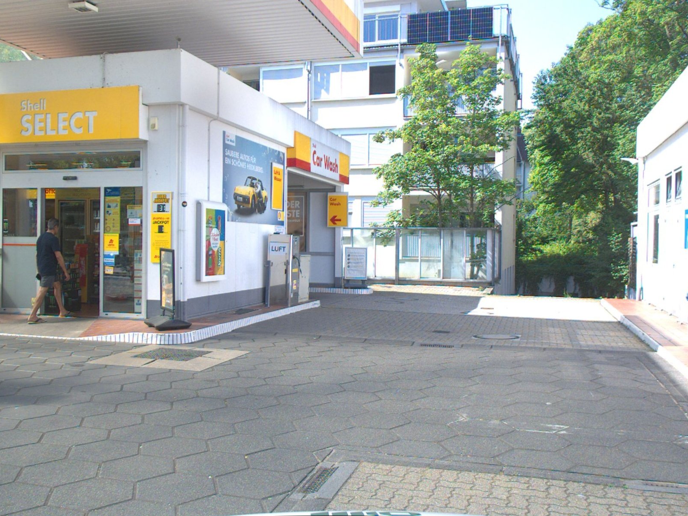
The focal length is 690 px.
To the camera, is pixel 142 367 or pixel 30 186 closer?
pixel 142 367

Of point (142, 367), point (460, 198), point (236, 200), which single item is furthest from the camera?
point (460, 198)

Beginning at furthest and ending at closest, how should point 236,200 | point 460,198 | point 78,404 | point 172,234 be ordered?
point 460,198 > point 236,200 > point 172,234 > point 78,404

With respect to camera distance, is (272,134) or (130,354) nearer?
(130,354)

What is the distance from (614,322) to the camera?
45.7 feet

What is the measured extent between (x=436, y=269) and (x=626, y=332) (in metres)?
13.5

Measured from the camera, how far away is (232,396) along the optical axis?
673cm

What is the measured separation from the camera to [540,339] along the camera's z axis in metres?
11.1

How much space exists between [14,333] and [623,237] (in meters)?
24.2

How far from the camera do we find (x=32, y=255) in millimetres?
11543

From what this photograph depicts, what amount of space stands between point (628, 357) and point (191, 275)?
6900mm

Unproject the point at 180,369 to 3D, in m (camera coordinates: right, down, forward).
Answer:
(-1.92, 1.25, 8.12)

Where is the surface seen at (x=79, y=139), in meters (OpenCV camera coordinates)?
(-4.33, -1.85, 11.27)

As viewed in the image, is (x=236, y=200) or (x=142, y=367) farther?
(x=236, y=200)

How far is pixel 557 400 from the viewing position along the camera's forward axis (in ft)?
21.9

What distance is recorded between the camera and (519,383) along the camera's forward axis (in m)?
7.45

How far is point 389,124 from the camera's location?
1132 inches

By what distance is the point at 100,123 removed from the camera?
36.7ft

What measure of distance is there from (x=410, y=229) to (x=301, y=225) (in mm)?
5937

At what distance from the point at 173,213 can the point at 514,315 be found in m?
7.65

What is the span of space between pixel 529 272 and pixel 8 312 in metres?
30.1

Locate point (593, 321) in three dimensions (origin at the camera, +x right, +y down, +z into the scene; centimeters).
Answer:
(502, 122, 1410)

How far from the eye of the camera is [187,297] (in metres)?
11.4
